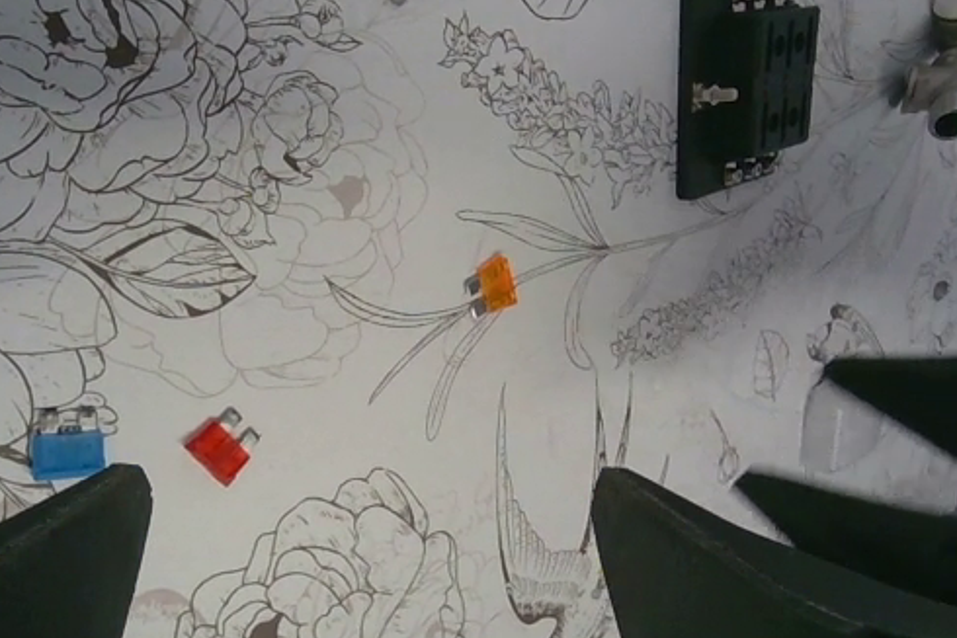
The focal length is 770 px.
**Question:** To center the gripper on the fuse box at (x=748, y=84), go left or right?
**Answer:** right

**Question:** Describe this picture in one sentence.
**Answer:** Three colored blade fuses and a black fuse box sit on a white surface with floral line drawings, with dark gripper fingers reaching in at the edges.

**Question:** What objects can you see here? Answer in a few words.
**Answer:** Blue, red and orange blade fuses, a black fuse box, a metal fitting, and dark gripper fingers.

**Question:** Work out how far the fuse box at (x=748, y=84) is from the camera's viewpoint. Answer in cm.
**Answer:** 31.1

